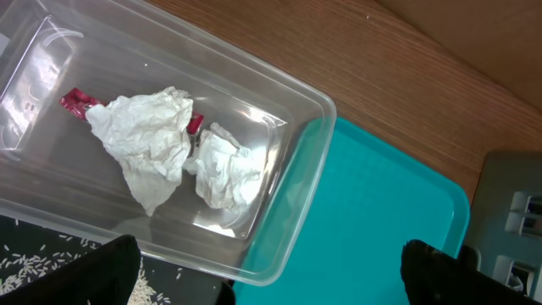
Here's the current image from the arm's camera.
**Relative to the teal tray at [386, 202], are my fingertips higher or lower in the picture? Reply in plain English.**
In the picture, the fingertips appear lower than the teal tray at [386, 202].

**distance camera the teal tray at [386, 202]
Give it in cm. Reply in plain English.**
The teal tray is at a depth of 40.0cm.

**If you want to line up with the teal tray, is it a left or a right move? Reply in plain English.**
To reach the teal tray, the hand has to go right.

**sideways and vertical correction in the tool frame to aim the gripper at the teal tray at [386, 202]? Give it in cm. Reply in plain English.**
The alignment correction needed for the teal tray at [386, 202] in the gripper frame is 16.8cm right and 17.0cm down.

